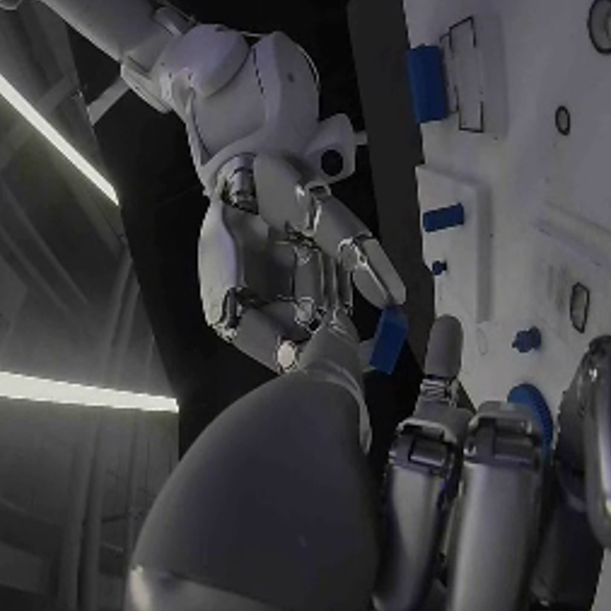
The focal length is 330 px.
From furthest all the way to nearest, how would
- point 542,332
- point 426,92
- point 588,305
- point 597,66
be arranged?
point 426,92 → point 542,332 → point 588,305 → point 597,66

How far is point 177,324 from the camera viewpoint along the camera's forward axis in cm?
139.8

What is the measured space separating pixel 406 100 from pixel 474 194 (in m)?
0.213

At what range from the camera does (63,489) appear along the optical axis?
1.658 metres

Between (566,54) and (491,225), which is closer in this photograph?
(566,54)

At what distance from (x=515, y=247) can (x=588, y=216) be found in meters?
0.090

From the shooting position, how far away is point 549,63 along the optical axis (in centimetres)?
13.1

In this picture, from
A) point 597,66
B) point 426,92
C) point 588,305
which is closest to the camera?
point 597,66

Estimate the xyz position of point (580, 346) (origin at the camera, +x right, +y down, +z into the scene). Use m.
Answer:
(0.156, 0.013, 0.145)

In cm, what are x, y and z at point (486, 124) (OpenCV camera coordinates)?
(12.0, -10.5, 19.5)

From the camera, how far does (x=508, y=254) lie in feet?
0.745

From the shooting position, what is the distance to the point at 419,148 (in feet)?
1.333

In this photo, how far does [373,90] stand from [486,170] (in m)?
0.380

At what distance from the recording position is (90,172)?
6.710ft

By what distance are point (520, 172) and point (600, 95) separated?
91 mm

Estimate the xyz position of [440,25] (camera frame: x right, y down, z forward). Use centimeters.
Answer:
(11.4, -21.0, 24.9)

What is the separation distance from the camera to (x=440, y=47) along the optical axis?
9.73 inches

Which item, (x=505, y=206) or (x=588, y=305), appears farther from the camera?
(x=505, y=206)

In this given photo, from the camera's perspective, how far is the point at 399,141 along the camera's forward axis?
474mm

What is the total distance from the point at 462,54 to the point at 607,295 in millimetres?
164

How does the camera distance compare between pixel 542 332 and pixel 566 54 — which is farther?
pixel 542 332

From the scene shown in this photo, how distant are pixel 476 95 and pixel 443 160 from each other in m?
0.126

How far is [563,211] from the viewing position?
0.499 feet
